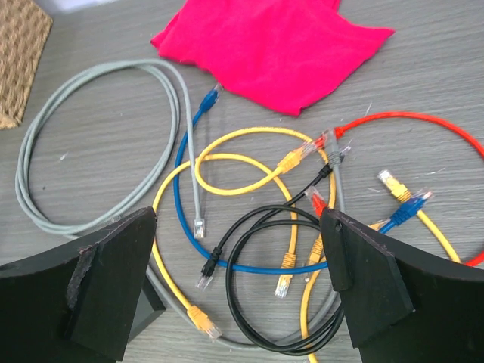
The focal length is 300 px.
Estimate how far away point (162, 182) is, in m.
0.377
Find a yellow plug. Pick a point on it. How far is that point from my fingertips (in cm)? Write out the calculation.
Where the fingertips would meet: pixel (237, 216), depth ≈ 14.9 cm
Yellow plug: pixel (199, 318), depth ≈ 28.4 cm
Forward = object depth - fingertip depth = 28.4 - 14.9 = 13.5 cm
Right of the fingertips ≈ -4.0 cm
Down from the fingertips ≈ 11.4 cm
Total distance = sqrt(forward^2 + right^2 + down^2) = sqrt(13.5^2 + (-4.0)^2 + 11.4^2) = 18.1 cm
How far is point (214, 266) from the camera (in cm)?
30.9
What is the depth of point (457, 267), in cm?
7.6
